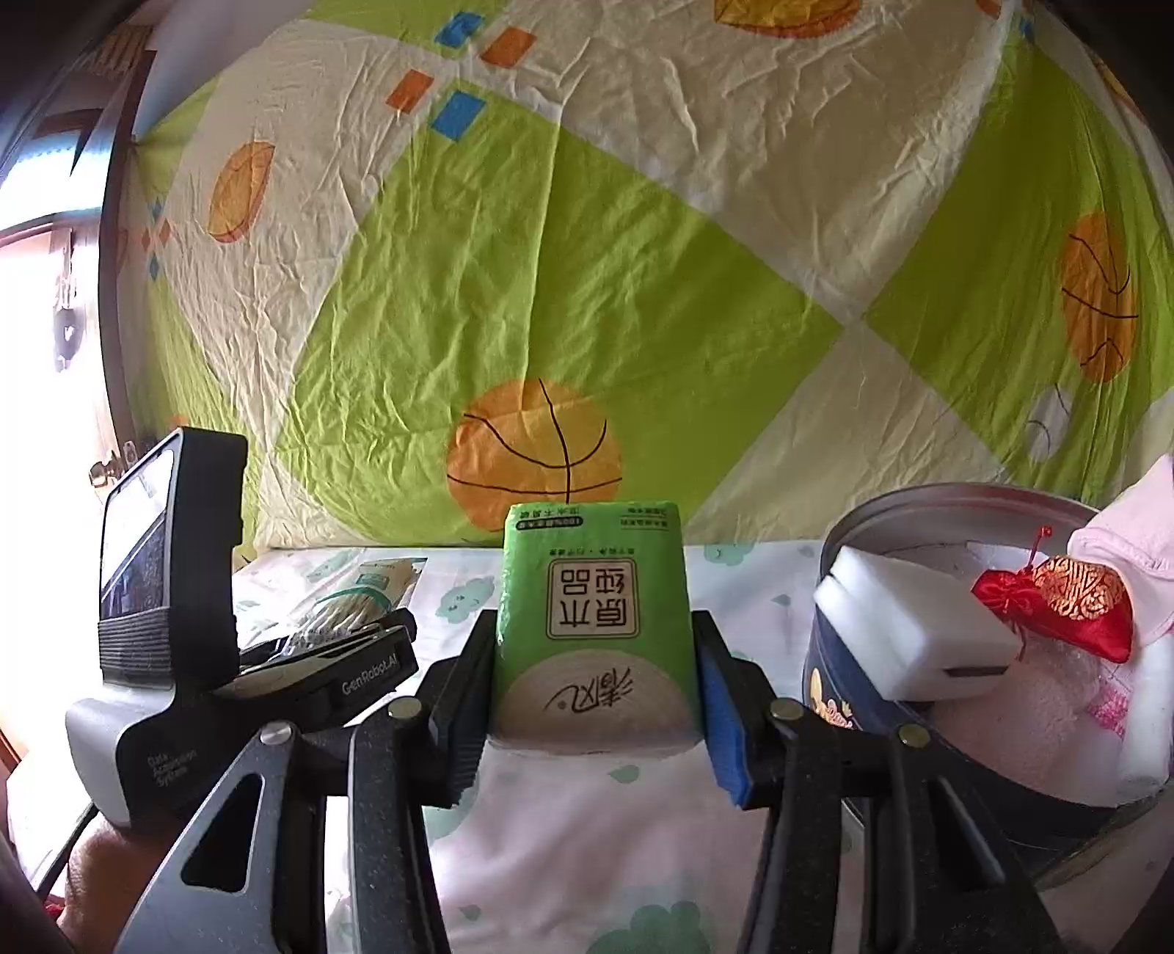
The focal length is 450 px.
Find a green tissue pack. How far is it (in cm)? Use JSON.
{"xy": [593, 667], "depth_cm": 9.7}
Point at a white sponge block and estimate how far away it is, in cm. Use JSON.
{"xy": [919, 634], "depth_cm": 10.6}
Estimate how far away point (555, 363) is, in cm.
30.5
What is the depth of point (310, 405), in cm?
37.0
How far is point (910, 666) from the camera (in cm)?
10.6
